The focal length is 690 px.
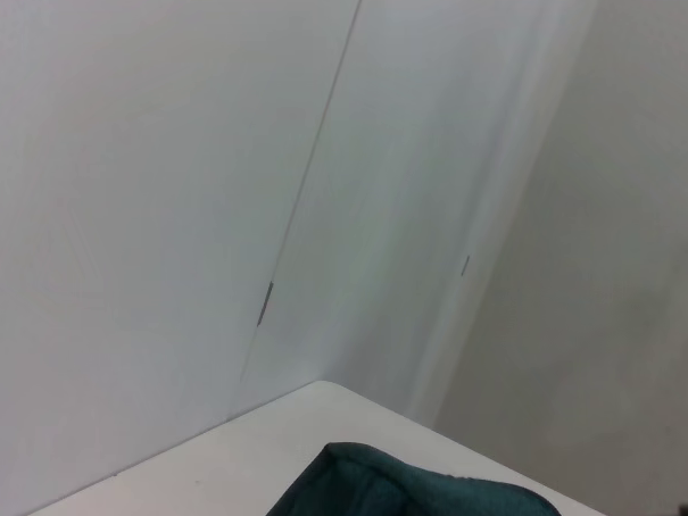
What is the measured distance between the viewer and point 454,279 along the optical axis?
4.254 feet

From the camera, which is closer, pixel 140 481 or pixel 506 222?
pixel 140 481

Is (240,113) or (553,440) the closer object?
(240,113)

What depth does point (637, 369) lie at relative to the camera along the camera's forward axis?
156.8cm

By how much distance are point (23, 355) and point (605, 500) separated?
1.530 meters

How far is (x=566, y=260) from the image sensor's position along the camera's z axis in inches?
63.37

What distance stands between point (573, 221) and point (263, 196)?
1.200m

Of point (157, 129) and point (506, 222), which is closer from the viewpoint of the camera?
point (157, 129)

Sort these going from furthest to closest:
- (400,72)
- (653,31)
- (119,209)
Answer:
(653,31) → (400,72) → (119,209)

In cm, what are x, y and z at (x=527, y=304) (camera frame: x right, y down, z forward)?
(43.3, 10.9, 164.5)

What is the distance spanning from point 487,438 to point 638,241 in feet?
1.913

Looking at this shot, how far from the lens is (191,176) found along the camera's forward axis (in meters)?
0.464

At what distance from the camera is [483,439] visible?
169.6 centimetres

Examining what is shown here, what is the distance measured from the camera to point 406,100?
2.461ft

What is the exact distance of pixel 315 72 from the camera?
1.831 feet

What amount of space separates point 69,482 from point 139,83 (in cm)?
27.4

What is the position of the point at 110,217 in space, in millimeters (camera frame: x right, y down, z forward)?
(-138, -24, 411)

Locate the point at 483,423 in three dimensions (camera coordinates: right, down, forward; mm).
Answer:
(341, 405, 1694)

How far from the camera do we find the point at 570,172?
1600mm

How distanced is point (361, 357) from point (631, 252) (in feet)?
2.878

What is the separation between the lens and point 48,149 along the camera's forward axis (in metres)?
0.353

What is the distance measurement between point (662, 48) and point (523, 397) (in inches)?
33.10

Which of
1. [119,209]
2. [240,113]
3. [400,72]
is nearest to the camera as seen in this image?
[119,209]
